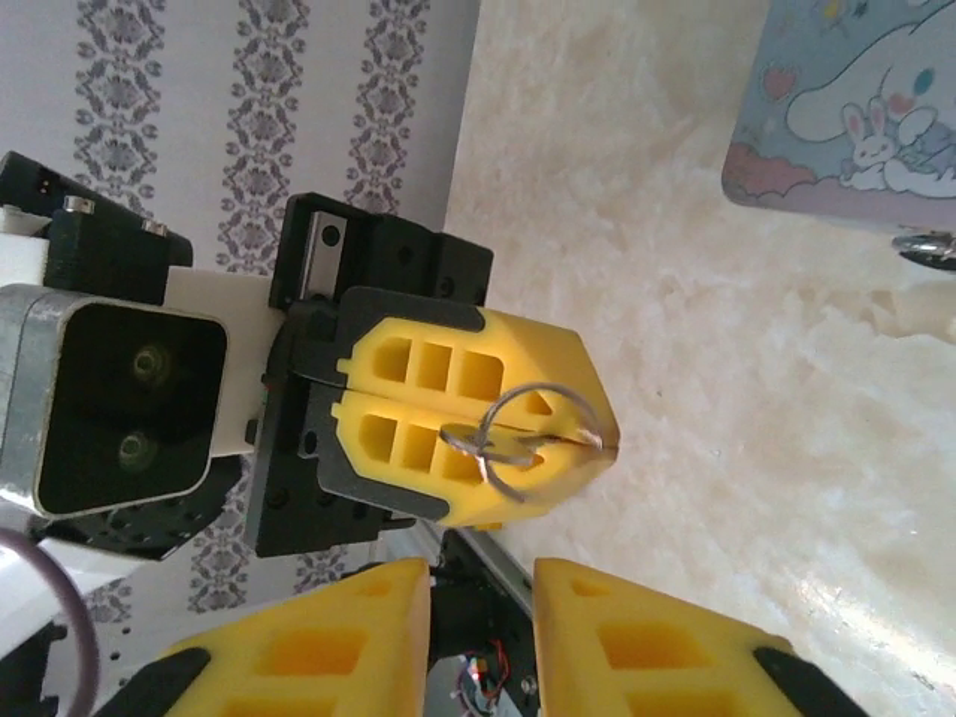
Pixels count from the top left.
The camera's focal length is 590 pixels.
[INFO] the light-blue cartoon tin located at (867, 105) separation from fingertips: 22.2 cm.
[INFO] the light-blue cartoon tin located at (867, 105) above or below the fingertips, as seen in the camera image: Above.
